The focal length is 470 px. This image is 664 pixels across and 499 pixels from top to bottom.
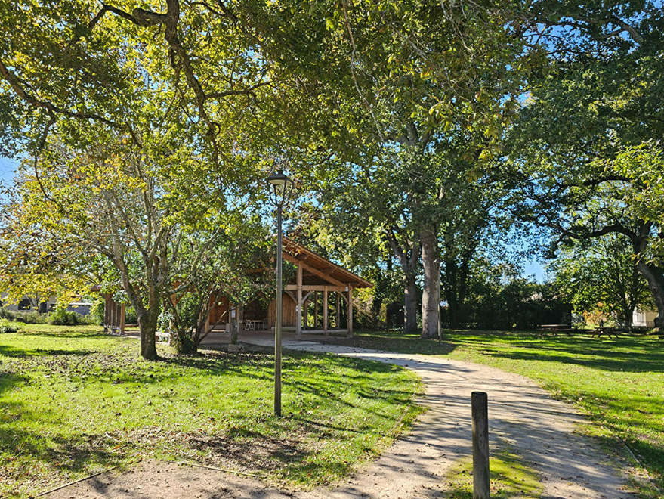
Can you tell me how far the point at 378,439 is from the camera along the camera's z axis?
5.93 meters

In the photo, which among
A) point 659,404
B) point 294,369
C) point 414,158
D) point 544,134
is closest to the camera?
point 659,404

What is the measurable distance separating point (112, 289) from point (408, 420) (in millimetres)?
11075

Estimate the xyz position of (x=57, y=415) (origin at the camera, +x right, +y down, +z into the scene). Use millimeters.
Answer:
(-4227, 2551, 7078)

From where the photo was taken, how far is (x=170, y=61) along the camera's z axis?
8.55 metres

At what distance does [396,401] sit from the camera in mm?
8096

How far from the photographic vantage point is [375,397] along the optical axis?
8.38m

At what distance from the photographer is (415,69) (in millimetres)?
5900

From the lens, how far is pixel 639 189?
13351mm

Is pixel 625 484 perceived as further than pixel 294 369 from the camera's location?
No

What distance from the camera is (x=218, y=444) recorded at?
5.83 metres

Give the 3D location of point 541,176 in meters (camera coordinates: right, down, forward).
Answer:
(9.48, -3.29, 21.29)

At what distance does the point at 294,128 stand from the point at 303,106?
44 cm

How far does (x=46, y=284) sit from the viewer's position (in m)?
14.0

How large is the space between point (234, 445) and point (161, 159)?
19.8 feet

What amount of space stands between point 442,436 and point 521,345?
1513 cm

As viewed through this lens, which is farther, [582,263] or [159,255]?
[582,263]

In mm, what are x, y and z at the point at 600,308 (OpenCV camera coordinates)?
(20225, 4495, 35199)

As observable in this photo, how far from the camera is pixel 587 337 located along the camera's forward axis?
2565 centimetres

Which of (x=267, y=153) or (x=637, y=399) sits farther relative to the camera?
(x=267, y=153)

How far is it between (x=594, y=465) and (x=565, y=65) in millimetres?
14738

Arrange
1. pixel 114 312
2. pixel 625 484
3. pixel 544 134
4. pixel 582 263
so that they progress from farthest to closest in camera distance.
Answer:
pixel 582 263 → pixel 114 312 → pixel 544 134 → pixel 625 484

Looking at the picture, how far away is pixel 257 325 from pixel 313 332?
15.8 ft
